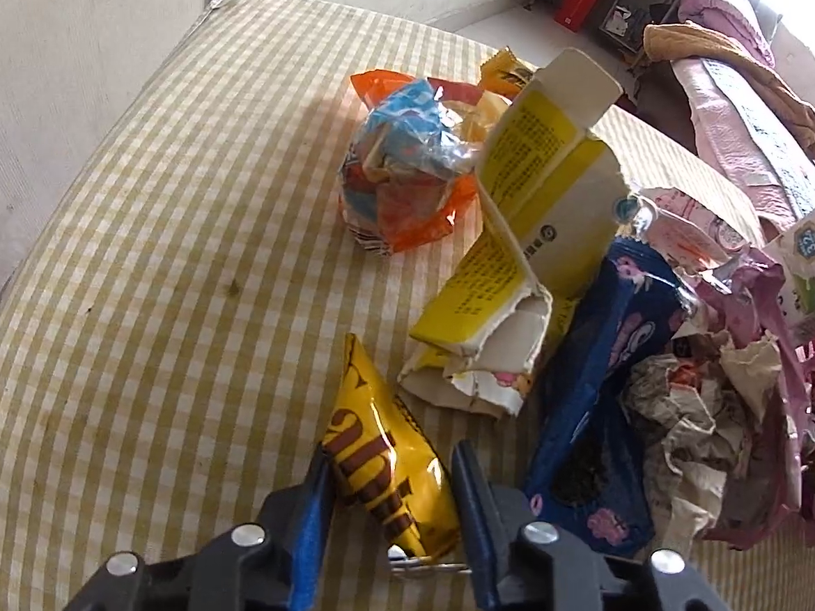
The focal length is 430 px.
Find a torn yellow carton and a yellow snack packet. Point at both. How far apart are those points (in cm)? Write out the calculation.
Torn yellow carton: at (539, 244), depth ≈ 13.7 cm
Yellow snack packet: at (386, 460), depth ≈ 10.2 cm
Offset across the image ≈ 8.0 cm
Depth offset = 13.7 - 10.2 = 3.5 cm
Straight-line distance = √(offset across the image² + depth offset²) = √(8.0² + 3.5²) = 8.7 cm
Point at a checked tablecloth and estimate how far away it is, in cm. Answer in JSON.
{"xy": [156, 299], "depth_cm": 13.4}
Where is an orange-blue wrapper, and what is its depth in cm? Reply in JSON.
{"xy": [414, 174], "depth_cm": 11.9}
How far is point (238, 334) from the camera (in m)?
0.138
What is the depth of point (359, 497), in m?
0.101
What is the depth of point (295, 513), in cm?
8.6
